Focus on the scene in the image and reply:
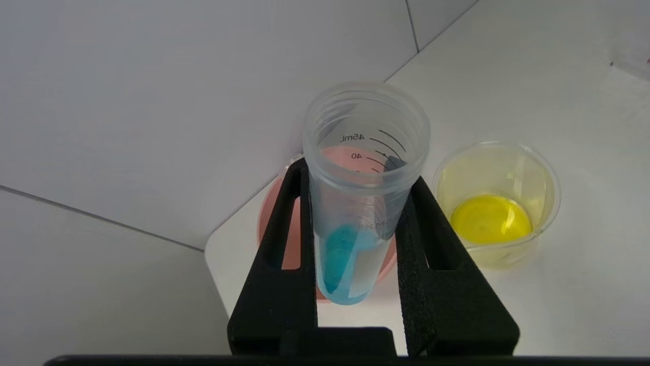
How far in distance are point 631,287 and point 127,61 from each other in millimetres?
435

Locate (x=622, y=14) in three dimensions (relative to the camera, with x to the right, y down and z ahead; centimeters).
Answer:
(31.6, -17.4, 34.2)

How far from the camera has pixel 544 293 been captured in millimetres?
279

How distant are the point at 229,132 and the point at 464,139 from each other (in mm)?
257

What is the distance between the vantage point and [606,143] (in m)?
0.303

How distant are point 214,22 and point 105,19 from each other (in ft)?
0.253

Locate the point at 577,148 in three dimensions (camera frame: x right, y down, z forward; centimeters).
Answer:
(24.6, -3.1, 31.2)

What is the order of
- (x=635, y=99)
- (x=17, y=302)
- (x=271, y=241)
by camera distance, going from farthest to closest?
(x=17, y=302) > (x=635, y=99) > (x=271, y=241)

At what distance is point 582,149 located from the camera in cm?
31.0

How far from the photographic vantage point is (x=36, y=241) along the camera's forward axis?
0.999ft

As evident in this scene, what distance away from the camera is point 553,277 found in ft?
0.921

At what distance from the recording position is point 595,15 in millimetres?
354

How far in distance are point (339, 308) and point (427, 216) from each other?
0.929 ft

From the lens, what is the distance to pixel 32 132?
248 millimetres

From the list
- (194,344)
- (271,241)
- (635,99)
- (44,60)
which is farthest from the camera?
(194,344)

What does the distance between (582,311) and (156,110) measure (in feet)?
1.310

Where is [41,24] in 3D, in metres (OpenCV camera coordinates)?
(-0.182, -0.101, 0.212)

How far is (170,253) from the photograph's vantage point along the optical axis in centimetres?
42.4

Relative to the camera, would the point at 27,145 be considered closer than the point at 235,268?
Yes

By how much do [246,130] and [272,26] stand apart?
0.373 ft

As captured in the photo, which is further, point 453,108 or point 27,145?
point 453,108

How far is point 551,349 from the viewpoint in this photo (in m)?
0.263
